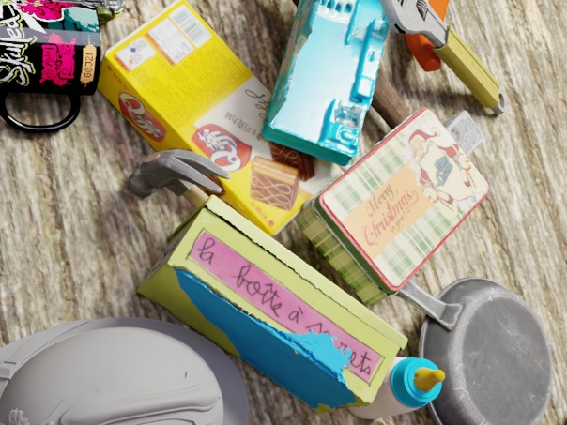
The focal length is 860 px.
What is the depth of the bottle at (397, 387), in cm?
79.6
